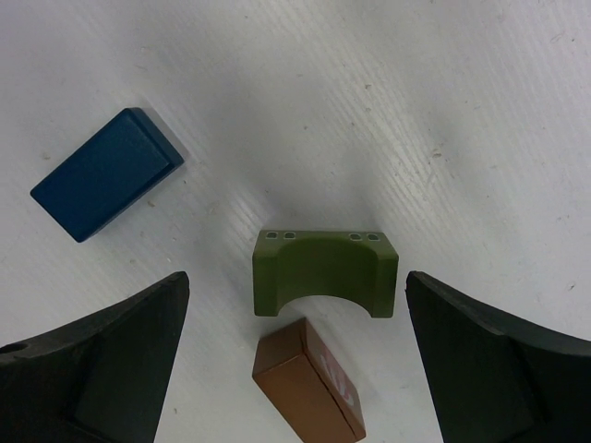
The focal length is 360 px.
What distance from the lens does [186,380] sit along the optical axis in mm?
200

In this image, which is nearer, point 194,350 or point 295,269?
point 295,269

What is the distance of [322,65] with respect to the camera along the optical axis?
14.9cm

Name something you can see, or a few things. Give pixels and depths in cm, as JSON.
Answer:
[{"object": "brown block", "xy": [309, 392], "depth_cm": 16.6}, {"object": "olive-green arch block", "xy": [323, 273], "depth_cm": 16.4}]

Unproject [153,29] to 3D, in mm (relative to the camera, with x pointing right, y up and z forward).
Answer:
(-60, 80, 145)

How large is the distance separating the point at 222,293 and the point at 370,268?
7.7 cm

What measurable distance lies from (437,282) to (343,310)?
69 millimetres

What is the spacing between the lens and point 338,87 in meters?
0.152

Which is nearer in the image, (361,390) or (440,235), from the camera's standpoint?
(440,235)

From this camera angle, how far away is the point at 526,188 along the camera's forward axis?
0.542 feet

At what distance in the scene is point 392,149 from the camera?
0.524 ft

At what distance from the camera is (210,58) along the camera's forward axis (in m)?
0.149

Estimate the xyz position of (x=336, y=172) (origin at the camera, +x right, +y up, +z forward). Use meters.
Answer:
(0.015, 0.025, 0.163)

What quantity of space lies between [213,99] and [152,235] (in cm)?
7.0

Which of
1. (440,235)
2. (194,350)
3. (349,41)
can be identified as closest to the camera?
(349,41)

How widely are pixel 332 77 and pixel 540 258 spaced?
0.132m

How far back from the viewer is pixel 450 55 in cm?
14.7

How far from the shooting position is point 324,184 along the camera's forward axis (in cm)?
16.5
